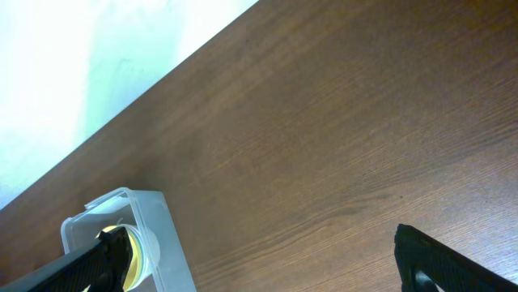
Question: Left of the end effector or right of it, where's the container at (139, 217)?
Answer: left

Question: Tell me whether the jaws would still fall short of the container once pushed 0.5 metres along their axis.
Answer: nope

